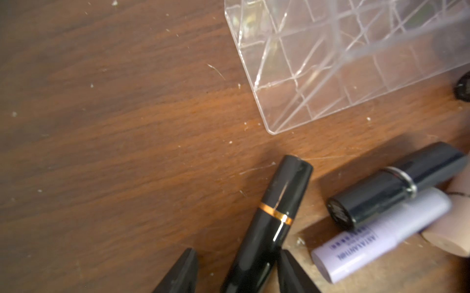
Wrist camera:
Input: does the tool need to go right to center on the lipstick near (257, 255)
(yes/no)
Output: Yes
